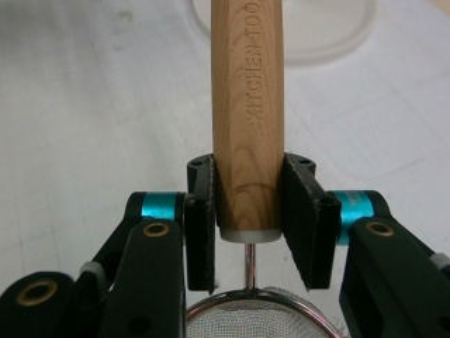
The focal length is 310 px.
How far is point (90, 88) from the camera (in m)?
0.293
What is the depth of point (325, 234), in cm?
7.6
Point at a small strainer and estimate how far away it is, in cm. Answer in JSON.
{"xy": [252, 313], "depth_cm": 9.5}
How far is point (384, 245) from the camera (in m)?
0.063
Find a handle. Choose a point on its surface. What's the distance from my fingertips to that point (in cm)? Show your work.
Where the fingertips would meet: at (240, 186), depth ~ 11.2 cm
Handle: at (246, 24), depth ~ 9.5 cm
Forward = object depth - fingertip depth = 9.5 - 11.2 = -1.7 cm
Right of the fingertips ~ 0.1 cm
Down from the fingertips ~ -5.1 cm
Distance = sqrt(forward**2 + right**2 + down**2) = sqrt((-1.7)**2 + 0.1**2 + (-5.1)**2) = 5.4 cm
